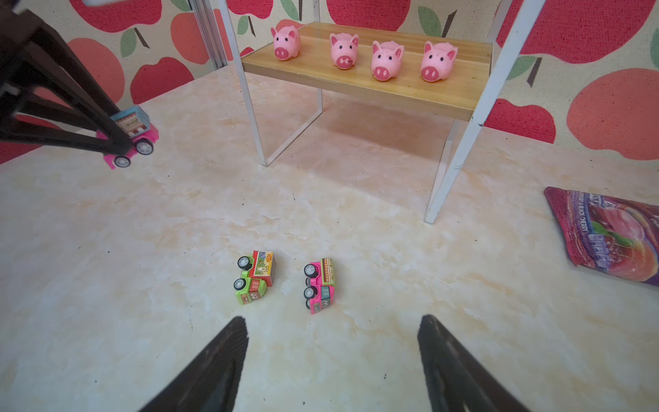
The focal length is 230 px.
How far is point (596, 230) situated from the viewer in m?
0.279

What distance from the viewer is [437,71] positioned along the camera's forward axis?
231mm

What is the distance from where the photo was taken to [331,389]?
0.208 m

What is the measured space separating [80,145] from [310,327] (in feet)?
0.813

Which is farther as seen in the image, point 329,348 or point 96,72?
point 96,72

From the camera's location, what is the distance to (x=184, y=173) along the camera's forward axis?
40.2 cm

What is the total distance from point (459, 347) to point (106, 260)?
0.399m

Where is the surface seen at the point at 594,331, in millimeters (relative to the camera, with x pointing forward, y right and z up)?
(236, 268, -130)

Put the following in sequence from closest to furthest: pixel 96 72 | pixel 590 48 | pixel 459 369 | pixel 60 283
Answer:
pixel 459 369, pixel 60 283, pixel 590 48, pixel 96 72

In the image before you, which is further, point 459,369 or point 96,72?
point 96,72

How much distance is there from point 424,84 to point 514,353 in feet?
0.873

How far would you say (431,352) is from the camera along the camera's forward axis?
3.32 inches

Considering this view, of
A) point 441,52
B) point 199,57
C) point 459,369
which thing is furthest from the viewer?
point 199,57

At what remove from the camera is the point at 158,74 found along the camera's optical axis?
0.644 metres

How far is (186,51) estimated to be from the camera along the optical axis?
2.264ft

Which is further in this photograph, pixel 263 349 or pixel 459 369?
pixel 263 349

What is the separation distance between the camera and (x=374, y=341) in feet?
0.764

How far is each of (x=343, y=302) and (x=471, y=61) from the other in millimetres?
307

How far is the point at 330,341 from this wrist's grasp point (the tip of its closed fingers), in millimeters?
164

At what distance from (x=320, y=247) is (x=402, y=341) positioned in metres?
0.134

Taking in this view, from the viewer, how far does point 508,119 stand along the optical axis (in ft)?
1.563

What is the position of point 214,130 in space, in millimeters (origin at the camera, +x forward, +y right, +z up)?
(490, -251, 130)

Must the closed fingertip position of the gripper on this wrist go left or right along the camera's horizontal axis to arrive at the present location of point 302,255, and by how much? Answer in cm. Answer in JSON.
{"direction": "left", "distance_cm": 3.7}

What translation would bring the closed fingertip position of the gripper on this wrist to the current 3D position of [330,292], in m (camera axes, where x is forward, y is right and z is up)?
(0.148, -0.001, -0.044)

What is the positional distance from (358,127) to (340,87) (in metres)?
0.243

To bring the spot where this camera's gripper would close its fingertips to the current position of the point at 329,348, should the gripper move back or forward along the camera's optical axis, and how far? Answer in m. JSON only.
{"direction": "forward", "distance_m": 0.134}

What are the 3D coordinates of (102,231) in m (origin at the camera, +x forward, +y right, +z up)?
(0.323, -0.324, -0.048)
